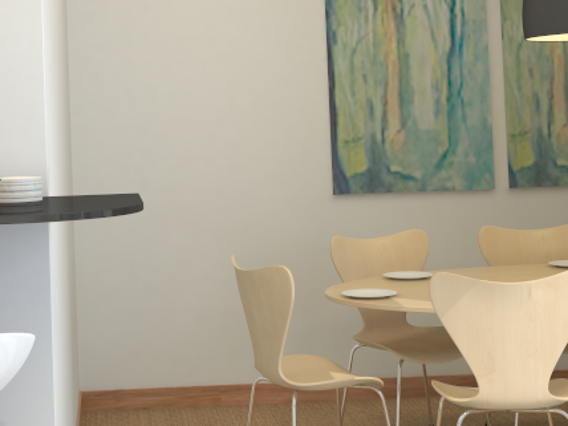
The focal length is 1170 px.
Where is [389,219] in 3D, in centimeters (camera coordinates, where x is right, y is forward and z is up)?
(53, 612, -3)

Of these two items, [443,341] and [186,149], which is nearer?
[443,341]

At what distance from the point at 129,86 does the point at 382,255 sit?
60.4 inches

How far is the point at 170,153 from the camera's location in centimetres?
592

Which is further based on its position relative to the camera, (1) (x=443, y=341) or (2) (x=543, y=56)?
(2) (x=543, y=56)

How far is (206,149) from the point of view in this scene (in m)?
5.95

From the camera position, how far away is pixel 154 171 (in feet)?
19.4

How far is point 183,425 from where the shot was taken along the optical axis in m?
5.67

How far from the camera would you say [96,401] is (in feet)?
19.5

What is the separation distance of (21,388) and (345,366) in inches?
115

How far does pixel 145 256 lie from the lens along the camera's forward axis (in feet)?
19.5

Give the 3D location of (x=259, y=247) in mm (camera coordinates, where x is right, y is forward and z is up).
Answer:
(-128, 6027, -171)

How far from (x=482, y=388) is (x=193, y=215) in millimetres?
2296

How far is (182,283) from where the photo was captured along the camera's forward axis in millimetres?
5980

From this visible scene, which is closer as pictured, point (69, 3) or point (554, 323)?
point (554, 323)

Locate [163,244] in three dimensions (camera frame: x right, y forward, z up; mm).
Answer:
(-606, 5951, -161)

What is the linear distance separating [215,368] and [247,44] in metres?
1.64

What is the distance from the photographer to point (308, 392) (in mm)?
6102

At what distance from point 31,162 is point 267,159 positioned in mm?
2694

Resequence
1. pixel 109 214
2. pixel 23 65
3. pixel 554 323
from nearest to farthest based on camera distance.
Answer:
pixel 109 214 → pixel 23 65 → pixel 554 323

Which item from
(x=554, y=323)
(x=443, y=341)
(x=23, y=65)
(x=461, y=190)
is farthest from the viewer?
(x=461, y=190)

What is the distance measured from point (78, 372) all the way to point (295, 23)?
2.07m

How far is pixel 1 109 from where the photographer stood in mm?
3367
